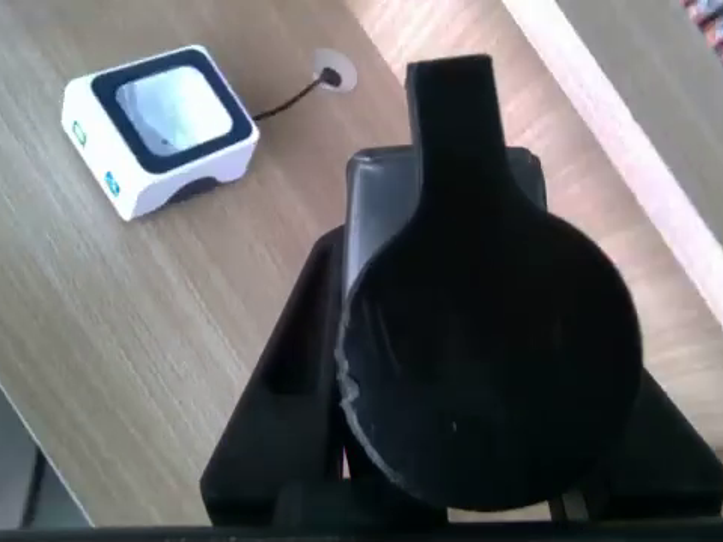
Input: Guess how far the point at column 223, row 27 is from the lens. Measure in millimetres. Roughly is fine. Return JSON.
Output: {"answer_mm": 493}
Input: Need depth of the point at column 476, row 26 from the camera. Measure in millimetres. Roughly is fine. Return JSON.
Output: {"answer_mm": 457}
Input: I'd like the distance from the camera to the point at column 267, row 101. Measure in millimetres. Roughly is fine. Return JSON.
Output: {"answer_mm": 490}
Input: The point at column 152, row 118: more than 170 millimeters from the lens or not? Return JSON.
Output: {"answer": true}
Input: Now find how far the point at column 267, row 101 is from the point at column 152, row 118. Measure in millimetres. Roughly is fine. Return JSON.
Output: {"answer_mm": 153}
Input: how far away is the point at column 176, row 450 from the camera in this shot
Measure in millimetres. Roughly is fine. Return JSON.
Output: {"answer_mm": 348}
Input: Where along the depth axis is the point at column 158, row 362, counting from the camera, in millimetres? Roughly is fine. Return JSON.
Output: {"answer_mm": 362}
